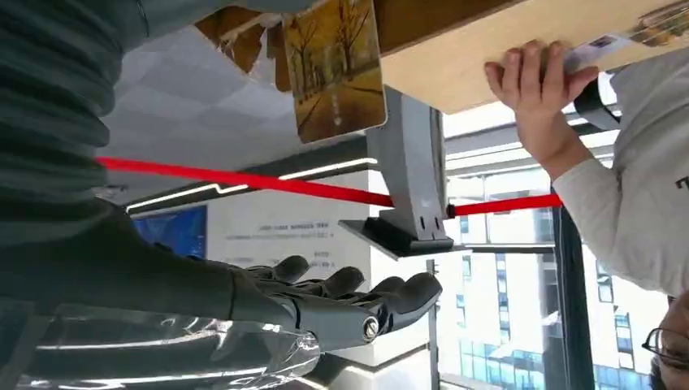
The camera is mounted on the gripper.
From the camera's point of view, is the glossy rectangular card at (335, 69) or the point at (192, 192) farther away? point at (192, 192)
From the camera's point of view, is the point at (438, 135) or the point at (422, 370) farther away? point at (422, 370)
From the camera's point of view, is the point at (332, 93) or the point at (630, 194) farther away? point at (630, 194)
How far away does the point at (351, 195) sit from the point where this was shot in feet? 4.0
